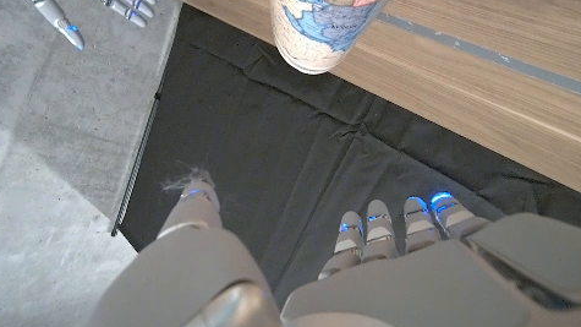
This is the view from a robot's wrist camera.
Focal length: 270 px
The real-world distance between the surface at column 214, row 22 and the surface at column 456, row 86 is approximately 81.3 centimeters.
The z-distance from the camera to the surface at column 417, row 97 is 49.9 centimeters.
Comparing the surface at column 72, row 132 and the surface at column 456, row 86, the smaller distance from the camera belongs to the surface at column 456, row 86.
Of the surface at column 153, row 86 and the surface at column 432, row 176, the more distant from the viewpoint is the surface at column 153, row 86.
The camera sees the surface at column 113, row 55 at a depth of 94.4 centimeters.
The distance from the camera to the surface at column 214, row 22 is 95.5 centimeters.
